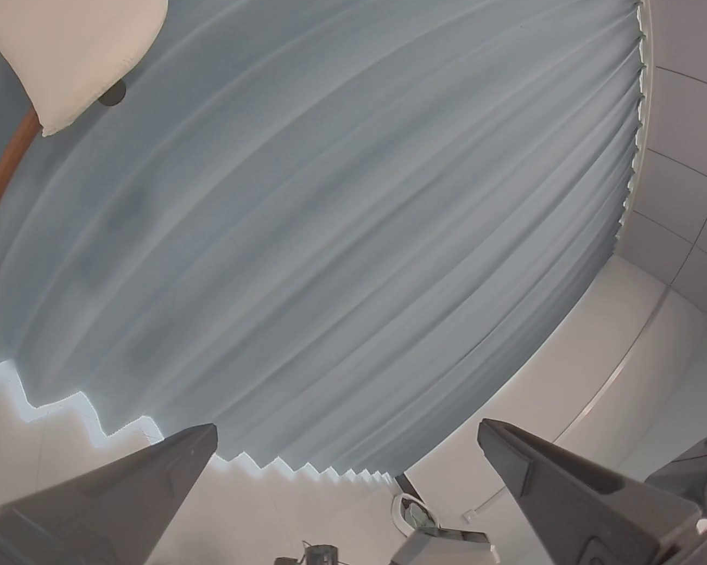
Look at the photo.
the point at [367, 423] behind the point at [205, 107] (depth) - 76.6cm.
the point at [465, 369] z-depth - 130.9cm.
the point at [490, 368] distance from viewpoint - 150.9cm.
